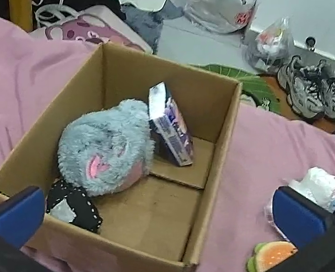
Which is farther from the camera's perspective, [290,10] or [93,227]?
[290,10]

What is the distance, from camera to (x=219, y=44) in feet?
4.359

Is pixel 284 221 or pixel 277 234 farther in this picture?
pixel 277 234

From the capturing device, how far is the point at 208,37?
1347 mm

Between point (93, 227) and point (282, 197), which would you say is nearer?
point (282, 197)

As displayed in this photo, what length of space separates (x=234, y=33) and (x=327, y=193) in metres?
1.152

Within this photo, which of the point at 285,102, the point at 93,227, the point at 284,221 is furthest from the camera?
the point at 285,102

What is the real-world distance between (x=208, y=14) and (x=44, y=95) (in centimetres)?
105.7

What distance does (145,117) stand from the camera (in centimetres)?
31.4

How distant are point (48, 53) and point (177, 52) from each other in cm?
86.7

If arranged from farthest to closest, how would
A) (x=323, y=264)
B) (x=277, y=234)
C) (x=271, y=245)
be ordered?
(x=277, y=234), (x=271, y=245), (x=323, y=264)

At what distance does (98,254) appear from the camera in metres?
0.225

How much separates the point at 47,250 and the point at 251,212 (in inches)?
8.26

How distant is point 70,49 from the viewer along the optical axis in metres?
0.444

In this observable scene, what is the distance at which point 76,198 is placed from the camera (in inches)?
11.46

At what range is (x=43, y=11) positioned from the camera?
1107 millimetres

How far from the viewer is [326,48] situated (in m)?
1.303

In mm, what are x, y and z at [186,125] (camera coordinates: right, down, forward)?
(21, -12, 384)

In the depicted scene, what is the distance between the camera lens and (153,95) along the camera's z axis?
13.36 inches

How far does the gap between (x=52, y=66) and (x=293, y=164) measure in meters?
0.326

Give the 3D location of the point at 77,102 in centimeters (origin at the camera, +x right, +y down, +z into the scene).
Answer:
(-8.7, -3.2, 32.9)

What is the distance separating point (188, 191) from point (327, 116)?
953 millimetres

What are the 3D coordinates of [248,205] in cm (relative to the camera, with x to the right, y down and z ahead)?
(8.7, 7.6, 36.2)
